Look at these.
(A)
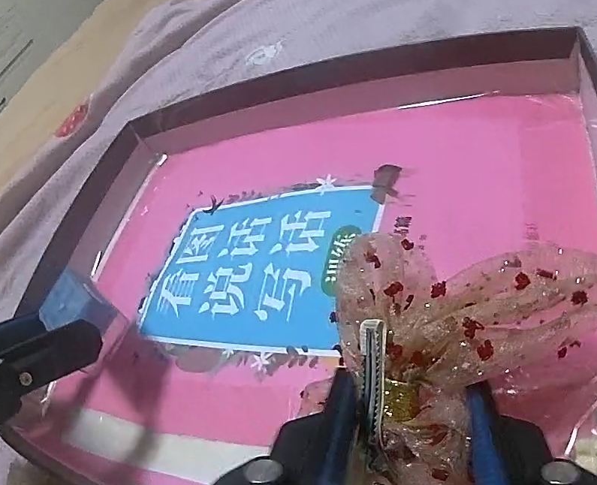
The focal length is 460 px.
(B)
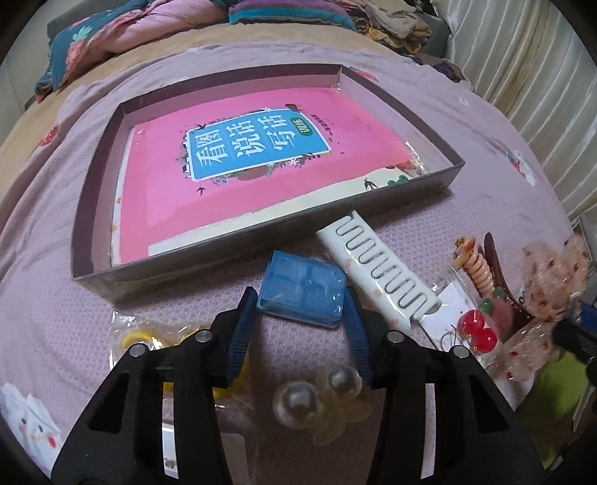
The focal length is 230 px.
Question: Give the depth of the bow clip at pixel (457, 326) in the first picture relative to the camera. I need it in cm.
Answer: 11.8

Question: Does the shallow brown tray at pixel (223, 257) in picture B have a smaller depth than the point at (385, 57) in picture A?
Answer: Yes.

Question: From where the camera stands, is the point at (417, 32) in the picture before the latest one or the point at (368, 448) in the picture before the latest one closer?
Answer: point at (368, 448) in the picture before the latest one

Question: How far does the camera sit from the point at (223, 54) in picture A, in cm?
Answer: 38.7

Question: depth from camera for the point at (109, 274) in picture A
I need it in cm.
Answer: 27.9

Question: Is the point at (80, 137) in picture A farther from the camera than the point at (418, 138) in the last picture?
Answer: Yes.

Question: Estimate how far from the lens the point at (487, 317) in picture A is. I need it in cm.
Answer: 11.6

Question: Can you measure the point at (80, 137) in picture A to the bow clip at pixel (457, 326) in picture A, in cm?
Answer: 45.1

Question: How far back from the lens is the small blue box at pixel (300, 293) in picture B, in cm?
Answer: 10.9

